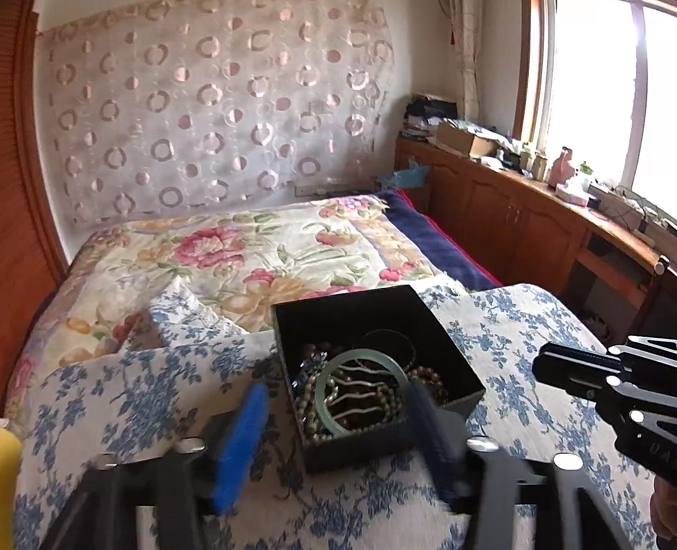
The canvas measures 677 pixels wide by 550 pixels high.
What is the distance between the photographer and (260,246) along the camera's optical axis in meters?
1.044

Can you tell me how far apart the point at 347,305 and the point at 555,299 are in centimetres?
33.2

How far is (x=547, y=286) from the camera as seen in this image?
1.177 meters

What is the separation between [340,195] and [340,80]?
820 millimetres

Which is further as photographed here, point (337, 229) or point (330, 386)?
point (337, 229)

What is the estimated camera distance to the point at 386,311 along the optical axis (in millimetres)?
278

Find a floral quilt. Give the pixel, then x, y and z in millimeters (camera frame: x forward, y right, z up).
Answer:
[256,248], at (1027, -279, 93)

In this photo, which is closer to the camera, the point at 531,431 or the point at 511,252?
the point at 531,431

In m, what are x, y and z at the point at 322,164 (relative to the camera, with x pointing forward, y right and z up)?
(1.999, -0.110, 0.756)

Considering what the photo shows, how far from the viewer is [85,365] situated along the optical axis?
23.2 cm

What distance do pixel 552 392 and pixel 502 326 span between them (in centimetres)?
10.2

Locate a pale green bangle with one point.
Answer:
(361, 393)

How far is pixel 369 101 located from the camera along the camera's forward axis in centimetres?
185.3

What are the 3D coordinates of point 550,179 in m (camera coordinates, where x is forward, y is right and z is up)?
(1.264, 1.088, 0.526)

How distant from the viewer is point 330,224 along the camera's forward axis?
1200mm

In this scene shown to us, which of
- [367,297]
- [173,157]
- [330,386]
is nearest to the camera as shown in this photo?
[330,386]

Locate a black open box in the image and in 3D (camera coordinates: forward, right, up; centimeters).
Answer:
(456, 368), at (21.1, 8.9, -6.8)

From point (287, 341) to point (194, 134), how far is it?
1.838 m

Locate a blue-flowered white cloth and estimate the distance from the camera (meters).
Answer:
(346, 543), 0.138 meters

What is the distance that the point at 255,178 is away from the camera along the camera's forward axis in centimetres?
191.4

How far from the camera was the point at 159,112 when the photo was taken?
4.704 ft
